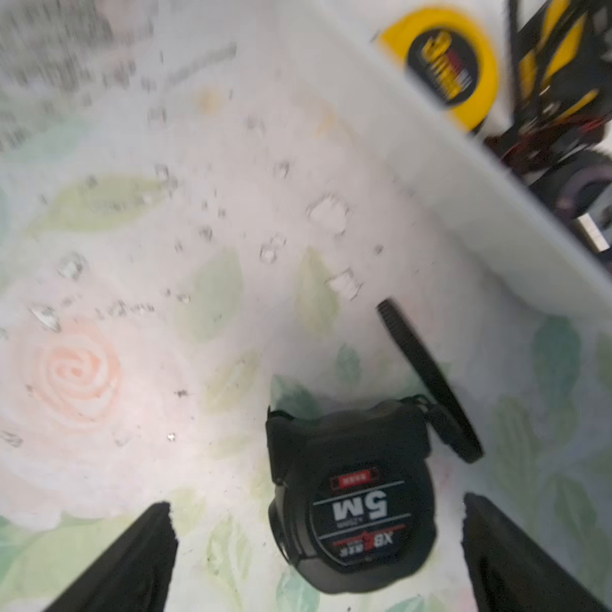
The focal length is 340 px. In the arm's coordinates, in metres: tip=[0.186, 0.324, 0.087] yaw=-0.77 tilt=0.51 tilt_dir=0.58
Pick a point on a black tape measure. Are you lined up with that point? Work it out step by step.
Black tape measure: at (352, 509)
Spot straight below the gripper: (299, 458)
Error right in the picture ≈ 0.022 m
Error up in the picture ≈ -0.018 m
Picture right, in the arm's axes = (cos(yaw), sin(yaw)) = (cos(-0.77), sin(-0.77)) = (0.718, -0.696)
Picture up, in the arm's axes = (-sin(yaw), cos(yaw)) = (0.696, 0.718)
Move = error right × picture right + error up × picture up = 0.022 × (0.718, -0.696) + (-0.018) × (0.696, 0.718) = (0.003, -0.028) m
Target = tip + move = (0.186, 0.324) + (0.003, -0.028) = (0.189, 0.296) m
Distance to move = √(0.003² + (-0.028)²) = 0.028 m
Lined up (within 0.02 m)? 0.028 ≥ 0.02, so no
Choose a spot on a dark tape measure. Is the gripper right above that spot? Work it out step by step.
Dark tape measure: at (599, 222)
Spot straight below the gripper: (299, 458)
Error right in the picture ≈ 0.136 m
Error up in the picture ≈ 0.093 m
Picture right, in the arm's axes = (cos(yaw), sin(yaw)) = (cos(-0.77), sin(-0.77)) = (0.718, -0.696)
Picture up, in the arm's axes = (-sin(yaw), cos(yaw)) = (0.696, 0.718)
Move = error right × picture right + error up × picture up = 0.136 × (0.718, -0.696) + 0.093 × (0.696, 0.718) = (0.162, -0.028) m
Target = tip + move = (0.186, 0.324) + (0.162, -0.028) = (0.348, 0.296) m
Distance to move = √(0.162² + (-0.028)²) = 0.164 m
Lined up (within 0.02 m)? 0.164 ≥ 0.02, so no
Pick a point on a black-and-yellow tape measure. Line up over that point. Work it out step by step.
Black-and-yellow tape measure: at (578, 53)
Spot straight below the gripper: (299, 458)
Error right in the picture ≈ 0.129 m
Error up in the picture ≈ 0.167 m
Picture right, in the arm's axes = (cos(yaw), sin(yaw)) = (cos(-0.77), sin(-0.77)) = (0.718, -0.696)
Picture up, in the arm's axes = (-sin(yaw), cos(yaw)) = (0.696, 0.718)
Move = error right × picture right + error up × picture up = 0.129 × (0.718, -0.696) + 0.167 × (0.696, 0.718) = (0.209, 0.030) m
Target = tip + move = (0.186, 0.324) + (0.209, 0.030) = (0.395, 0.354) m
Distance to move = √(0.209² + 0.030²) = 0.211 m
Lined up before the move (within 0.02 m)? 0.211 ≥ 0.02, so no
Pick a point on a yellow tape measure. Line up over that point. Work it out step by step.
Yellow tape measure: at (440, 68)
Spot straight below the gripper: (299, 458)
Error right in the picture ≈ 0.065 m
Error up in the picture ≈ 0.160 m
Picture right, in the arm's axes = (cos(yaw), sin(yaw)) = (cos(-0.77), sin(-0.77)) = (0.718, -0.696)
Picture up, in the arm's axes = (-sin(yaw), cos(yaw)) = (0.696, 0.718)
Move = error right × picture right + error up × picture up = 0.065 × (0.718, -0.696) + 0.160 × (0.696, 0.718) = (0.158, 0.070) m
Target = tip + move = (0.186, 0.324) + (0.158, 0.070) = (0.344, 0.394) m
Distance to move = √(0.158² + 0.070²) = 0.173 m
Lined up before the move (within 0.02 m)? 0.173 ≥ 0.02, so no
